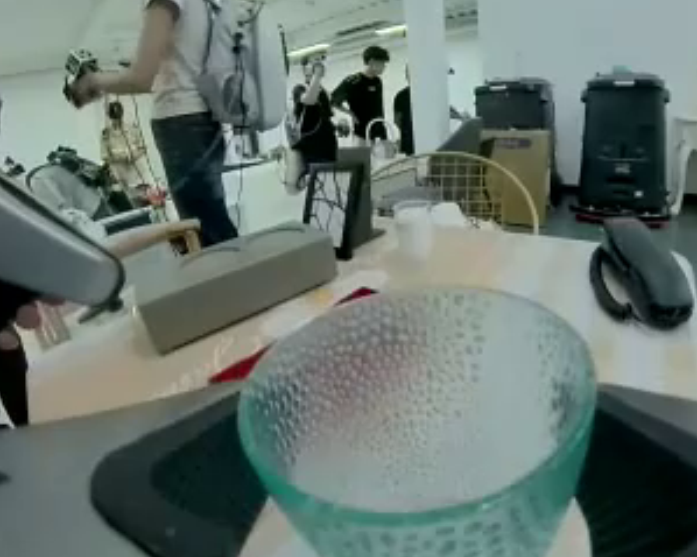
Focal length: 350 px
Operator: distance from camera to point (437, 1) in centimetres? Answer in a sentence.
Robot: In camera coordinates, point (437, 1) has a depth of 198 cm.
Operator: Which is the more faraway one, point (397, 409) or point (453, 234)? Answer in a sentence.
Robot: Depth comparison of point (397, 409) and point (453, 234): the farther is point (453, 234).
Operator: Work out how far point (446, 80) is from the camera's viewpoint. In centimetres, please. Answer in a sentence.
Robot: The depth at point (446, 80) is 226 cm.
